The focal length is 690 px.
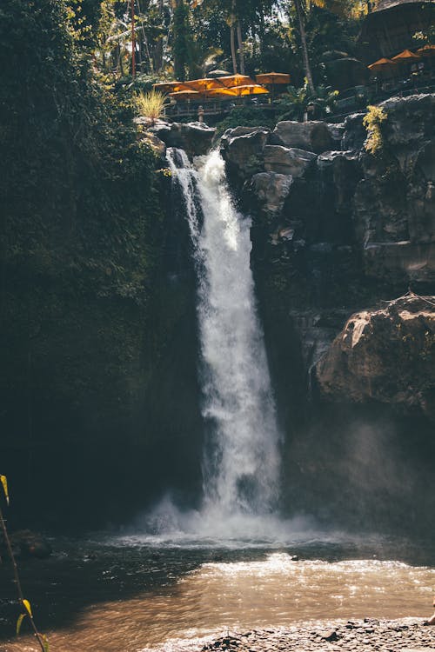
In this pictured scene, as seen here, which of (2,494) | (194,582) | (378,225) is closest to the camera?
(194,582)

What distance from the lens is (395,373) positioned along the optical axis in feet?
77.8

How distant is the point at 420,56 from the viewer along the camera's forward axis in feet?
115

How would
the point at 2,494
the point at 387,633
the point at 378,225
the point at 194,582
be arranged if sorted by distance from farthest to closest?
the point at 378,225 > the point at 2,494 > the point at 194,582 > the point at 387,633

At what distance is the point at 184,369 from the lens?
1051 inches

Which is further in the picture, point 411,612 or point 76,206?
point 76,206

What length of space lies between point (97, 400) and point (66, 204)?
709 cm

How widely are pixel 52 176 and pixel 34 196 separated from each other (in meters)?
1.07

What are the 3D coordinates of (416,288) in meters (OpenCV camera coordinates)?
(7.38, -1.41, 25.77)

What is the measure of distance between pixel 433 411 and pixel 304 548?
6321 mm

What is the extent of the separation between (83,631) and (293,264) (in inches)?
684

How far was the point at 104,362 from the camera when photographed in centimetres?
2506

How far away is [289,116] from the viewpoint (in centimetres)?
3709

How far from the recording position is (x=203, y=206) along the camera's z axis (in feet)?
95.0

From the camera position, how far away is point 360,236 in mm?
27234

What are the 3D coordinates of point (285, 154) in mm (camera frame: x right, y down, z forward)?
(2838, -7140, 28828)

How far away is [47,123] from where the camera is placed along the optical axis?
24.7 metres

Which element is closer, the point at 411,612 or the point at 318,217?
the point at 411,612

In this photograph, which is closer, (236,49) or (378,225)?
(378,225)

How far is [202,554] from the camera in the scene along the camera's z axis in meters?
20.3

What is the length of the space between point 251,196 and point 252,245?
206cm

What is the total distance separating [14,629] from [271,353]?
15.3 meters

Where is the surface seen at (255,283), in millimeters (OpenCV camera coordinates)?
(1534, -1711, 28125)
